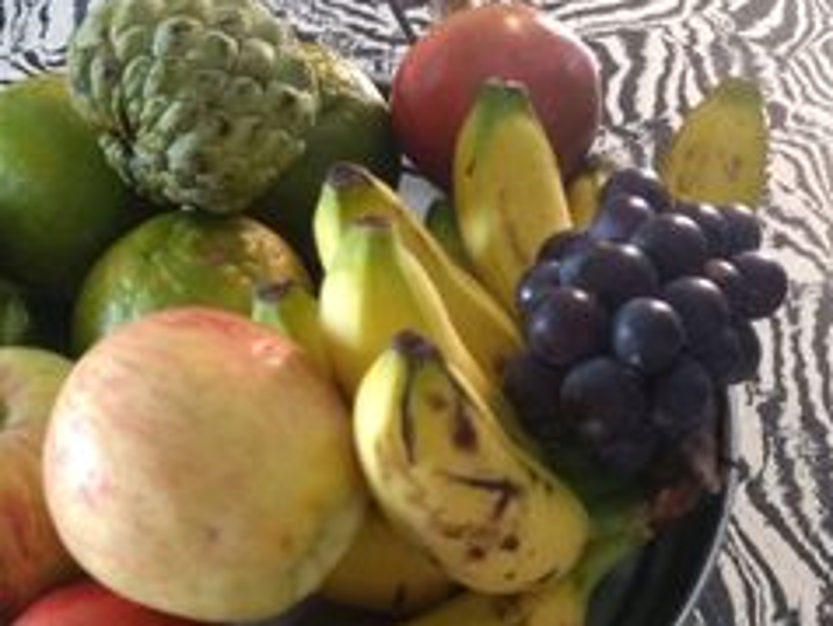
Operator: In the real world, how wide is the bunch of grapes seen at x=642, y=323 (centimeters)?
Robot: 8.8 centimeters.
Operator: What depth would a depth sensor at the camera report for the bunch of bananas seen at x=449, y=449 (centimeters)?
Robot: 57.8 centimeters.
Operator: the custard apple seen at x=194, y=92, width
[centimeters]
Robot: 8.4 centimeters.
